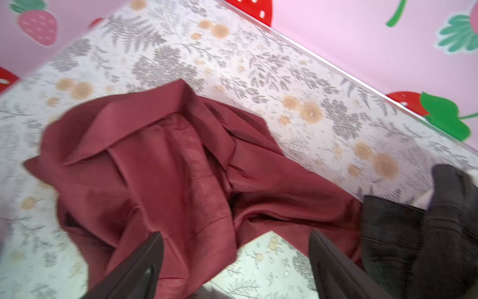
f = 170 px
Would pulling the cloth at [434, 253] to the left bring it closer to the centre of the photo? yes
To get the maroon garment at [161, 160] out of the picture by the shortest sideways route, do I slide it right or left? left
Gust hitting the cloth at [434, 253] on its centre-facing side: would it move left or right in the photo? right
